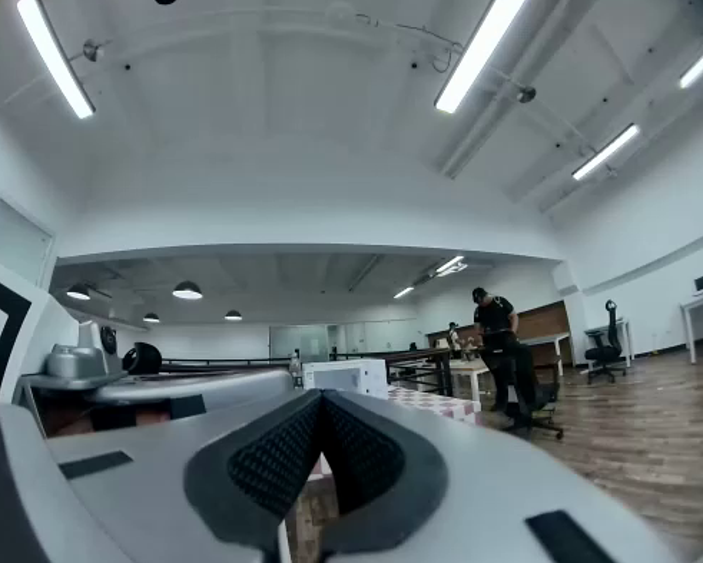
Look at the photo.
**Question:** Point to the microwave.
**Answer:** (347, 378)

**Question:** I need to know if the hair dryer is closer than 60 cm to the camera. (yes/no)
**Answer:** Not in the image.

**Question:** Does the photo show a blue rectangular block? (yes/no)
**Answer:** No.

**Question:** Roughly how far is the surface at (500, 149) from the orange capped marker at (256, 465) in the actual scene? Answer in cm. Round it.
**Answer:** Not found.

